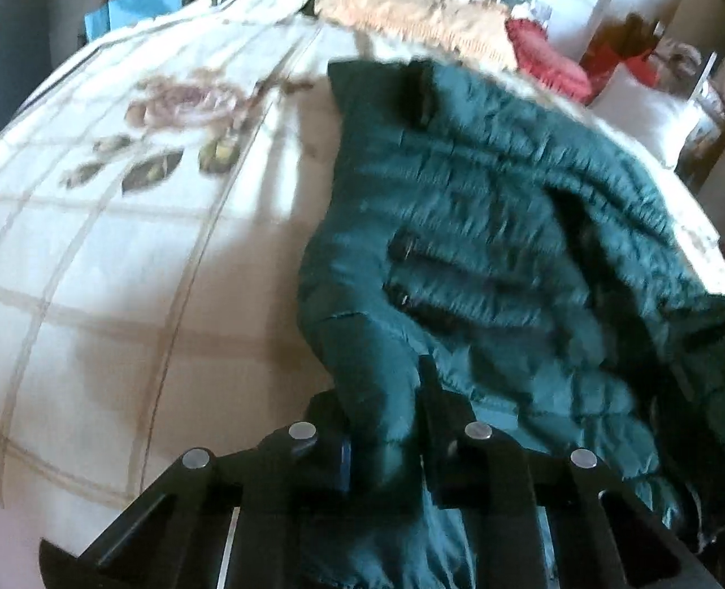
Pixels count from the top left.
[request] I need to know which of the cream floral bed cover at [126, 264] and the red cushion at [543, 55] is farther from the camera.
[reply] red cushion
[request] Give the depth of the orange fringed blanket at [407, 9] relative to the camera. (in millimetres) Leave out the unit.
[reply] 774
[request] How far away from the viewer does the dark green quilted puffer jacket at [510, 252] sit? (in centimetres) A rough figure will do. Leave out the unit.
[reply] 23
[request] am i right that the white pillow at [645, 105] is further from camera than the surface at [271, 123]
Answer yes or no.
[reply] yes
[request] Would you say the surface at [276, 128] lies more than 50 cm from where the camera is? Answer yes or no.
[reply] no
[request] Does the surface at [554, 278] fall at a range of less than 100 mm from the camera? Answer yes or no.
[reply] no
